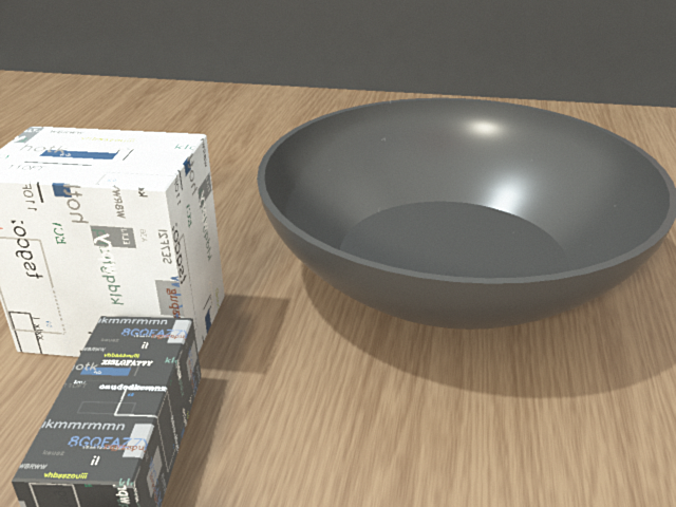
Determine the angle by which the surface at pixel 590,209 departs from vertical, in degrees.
43 degrees.

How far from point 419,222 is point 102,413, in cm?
23.8 cm.

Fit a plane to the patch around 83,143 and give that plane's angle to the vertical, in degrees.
90 degrees.

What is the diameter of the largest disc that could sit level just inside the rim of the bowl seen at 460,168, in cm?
20.8 cm.

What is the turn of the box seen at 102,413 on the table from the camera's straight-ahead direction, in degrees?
3 degrees.

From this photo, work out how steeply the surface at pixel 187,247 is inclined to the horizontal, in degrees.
90 degrees.

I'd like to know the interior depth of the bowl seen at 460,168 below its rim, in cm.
5.4 cm.

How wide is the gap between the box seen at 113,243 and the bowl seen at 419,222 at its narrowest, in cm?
2.3 cm.

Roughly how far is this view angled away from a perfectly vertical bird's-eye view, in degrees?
58 degrees.

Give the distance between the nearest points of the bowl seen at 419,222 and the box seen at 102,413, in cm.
5.7 cm.

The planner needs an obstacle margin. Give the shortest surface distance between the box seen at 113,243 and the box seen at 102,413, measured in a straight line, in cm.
0.6 cm.

